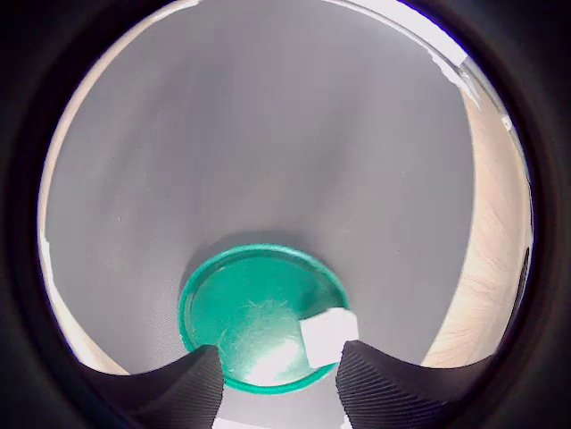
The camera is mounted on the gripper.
Q: Estimate the camera's range to the green lid at [250, 313]. No need to be exact. Write numbers in words.
A: One hundred eleven millimetres.
Q: Next, the distance between pixel [283, 320] and the green lid at [250, 313]. No need to be exact. Write numbers in words.
A: Sixteen millimetres.
Q: Let me check the distance from pixel [307, 284] to pixel [248, 314]. No need to be exact. Write numbers in words.
A: Thirty-one millimetres.
